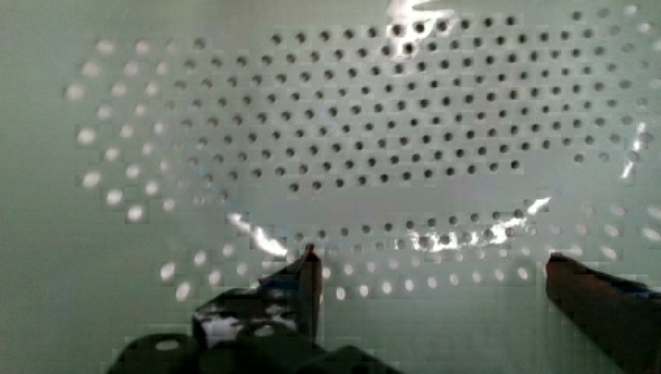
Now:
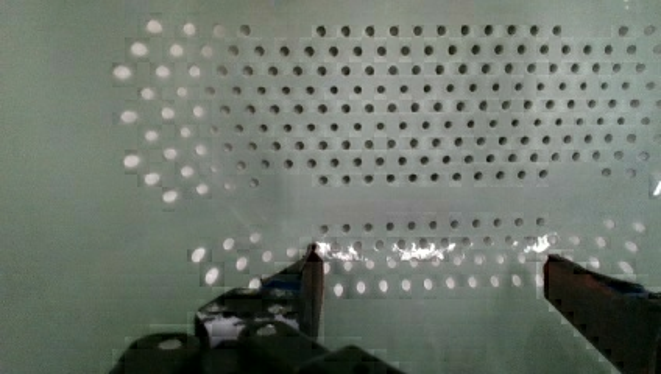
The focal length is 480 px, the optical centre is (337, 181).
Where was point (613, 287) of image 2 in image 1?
on the gripper
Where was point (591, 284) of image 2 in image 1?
on the gripper
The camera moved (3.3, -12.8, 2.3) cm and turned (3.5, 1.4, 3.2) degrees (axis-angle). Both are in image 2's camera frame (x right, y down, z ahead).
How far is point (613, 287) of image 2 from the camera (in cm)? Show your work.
Match in image 1: it moves with the camera, so can't triangulate
Depth ≈ 13.4 cm
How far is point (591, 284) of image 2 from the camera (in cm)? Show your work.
Match in image 1: it moves with the camera, so can't triangulate
Depth ≈ 14.2 cm
